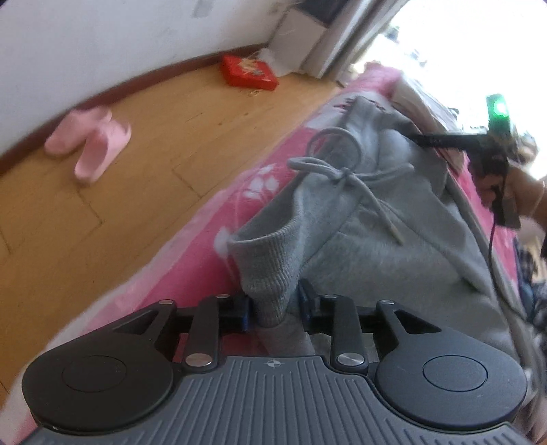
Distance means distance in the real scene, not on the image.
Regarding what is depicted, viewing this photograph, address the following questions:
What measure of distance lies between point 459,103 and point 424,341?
9.070 ft

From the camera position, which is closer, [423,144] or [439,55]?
[423,144]

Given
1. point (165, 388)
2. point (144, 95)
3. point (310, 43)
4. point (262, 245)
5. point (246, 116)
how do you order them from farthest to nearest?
point (310, 43), point (246, 116), point (144, 95), point (262, 245), point (165, 388)

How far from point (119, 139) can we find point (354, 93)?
0.626m

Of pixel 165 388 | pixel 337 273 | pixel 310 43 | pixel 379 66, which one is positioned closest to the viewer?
pixel 165 388

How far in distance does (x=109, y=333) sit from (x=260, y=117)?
1.023 meters

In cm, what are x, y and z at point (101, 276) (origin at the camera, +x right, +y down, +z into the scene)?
(-40.1, 12.4, 49.5)

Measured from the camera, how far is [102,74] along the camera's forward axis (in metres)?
0.586

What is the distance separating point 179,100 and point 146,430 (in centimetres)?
99.9

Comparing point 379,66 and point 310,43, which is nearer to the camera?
point 379,66

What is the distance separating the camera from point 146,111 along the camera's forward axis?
752 mm

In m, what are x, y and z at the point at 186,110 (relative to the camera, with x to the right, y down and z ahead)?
(-0.311, -0.403, 0.830)

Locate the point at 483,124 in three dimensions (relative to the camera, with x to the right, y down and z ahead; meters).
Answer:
(1.826, -0.860, 1.569)

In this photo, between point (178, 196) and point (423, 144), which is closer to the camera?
point (423, 144)

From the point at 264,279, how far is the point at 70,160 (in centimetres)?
76.2

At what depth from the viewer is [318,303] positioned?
102 millimetres

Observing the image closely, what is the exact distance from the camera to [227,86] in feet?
3.250

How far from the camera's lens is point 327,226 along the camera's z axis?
7.00 inches

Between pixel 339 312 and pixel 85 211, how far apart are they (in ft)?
2.220

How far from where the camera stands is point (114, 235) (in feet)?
1.800

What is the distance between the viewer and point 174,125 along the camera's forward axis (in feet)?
2.562

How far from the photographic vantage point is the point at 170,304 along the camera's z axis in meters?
0.091

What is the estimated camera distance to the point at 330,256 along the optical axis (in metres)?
0.169
